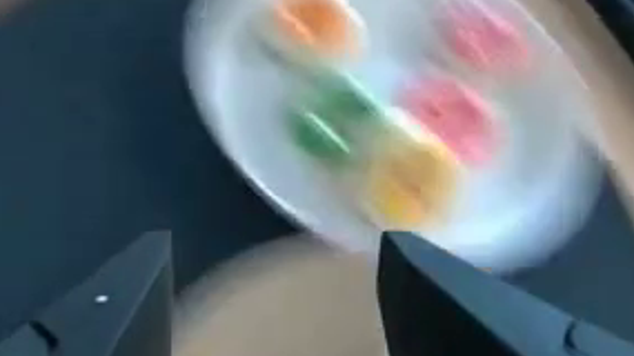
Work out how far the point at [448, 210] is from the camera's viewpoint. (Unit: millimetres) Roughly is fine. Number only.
337
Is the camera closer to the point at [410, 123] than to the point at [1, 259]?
No
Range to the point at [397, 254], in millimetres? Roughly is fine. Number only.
101
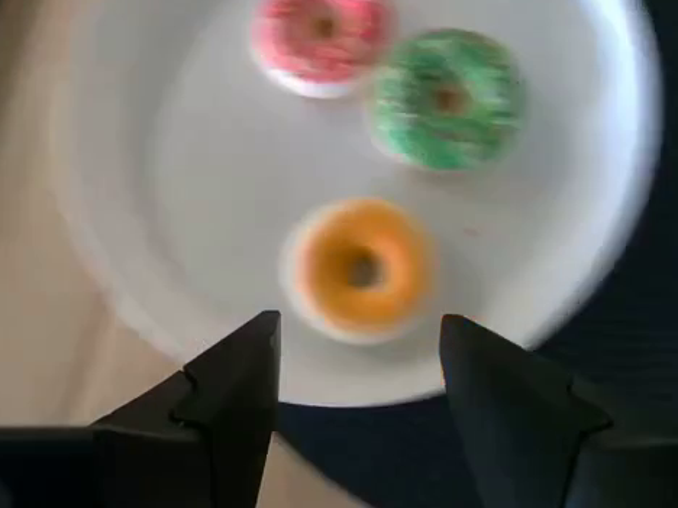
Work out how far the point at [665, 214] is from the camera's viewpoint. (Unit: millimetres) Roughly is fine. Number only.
160
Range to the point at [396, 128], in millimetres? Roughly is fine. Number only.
154
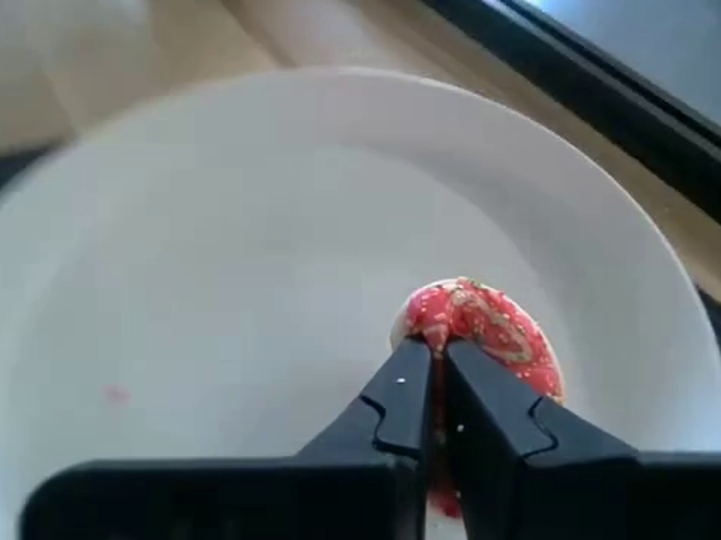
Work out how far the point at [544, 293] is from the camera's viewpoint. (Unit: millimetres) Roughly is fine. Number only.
143
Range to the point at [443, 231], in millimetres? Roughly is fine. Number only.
162
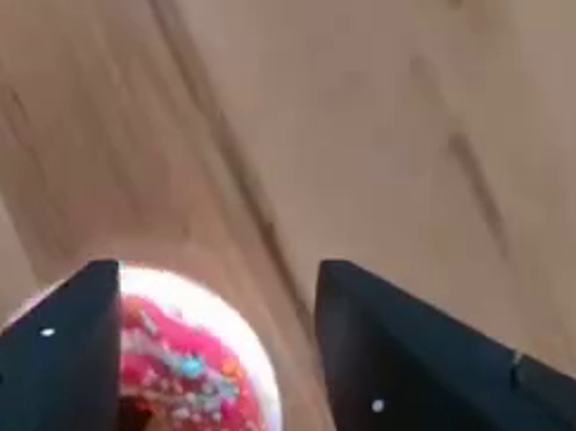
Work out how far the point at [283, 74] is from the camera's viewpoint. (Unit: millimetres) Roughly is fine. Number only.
123
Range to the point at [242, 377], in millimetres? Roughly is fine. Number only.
120
